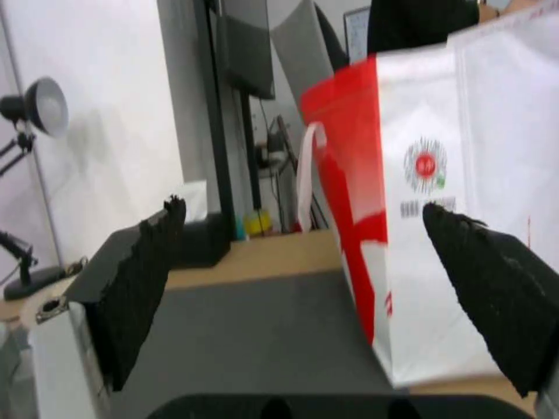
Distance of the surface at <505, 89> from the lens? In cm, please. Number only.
29.4

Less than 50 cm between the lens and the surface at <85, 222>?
nope

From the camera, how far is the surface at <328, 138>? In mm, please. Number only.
374

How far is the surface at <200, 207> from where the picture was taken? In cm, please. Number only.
83.0

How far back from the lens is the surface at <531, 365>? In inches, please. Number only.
3.1

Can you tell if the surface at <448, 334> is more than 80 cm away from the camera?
nope

